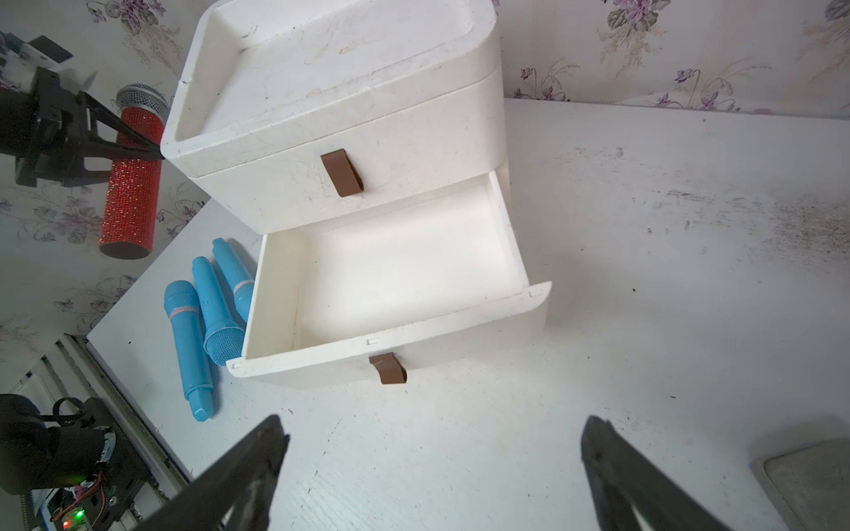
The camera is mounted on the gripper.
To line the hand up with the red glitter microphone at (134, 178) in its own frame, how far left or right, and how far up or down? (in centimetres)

Shift 30.6 centimetres left and 2.5 centimetres up.

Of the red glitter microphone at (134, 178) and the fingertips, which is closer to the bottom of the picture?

The fingertips are closer to the bottom edge than the red glitter microphone at (134, 178).

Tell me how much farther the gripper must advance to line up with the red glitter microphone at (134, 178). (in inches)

Around 9.7 inches forward.

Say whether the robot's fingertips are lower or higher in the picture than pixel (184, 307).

In the picture, the robot's fingertips appear lower than pixel (184, 307).

